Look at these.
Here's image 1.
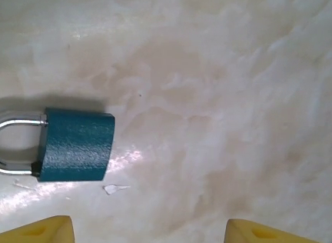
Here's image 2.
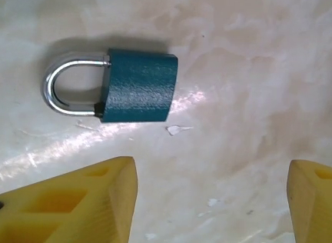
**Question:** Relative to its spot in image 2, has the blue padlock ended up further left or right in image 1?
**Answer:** Left.

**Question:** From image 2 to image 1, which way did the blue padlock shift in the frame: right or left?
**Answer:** Left.

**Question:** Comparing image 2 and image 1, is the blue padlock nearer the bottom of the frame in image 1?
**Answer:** Yes.

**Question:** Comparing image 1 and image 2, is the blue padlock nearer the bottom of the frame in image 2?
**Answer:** No.

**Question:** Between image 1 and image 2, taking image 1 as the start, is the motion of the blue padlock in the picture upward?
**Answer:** Yes.

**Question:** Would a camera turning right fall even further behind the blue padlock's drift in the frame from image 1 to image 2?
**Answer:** No.

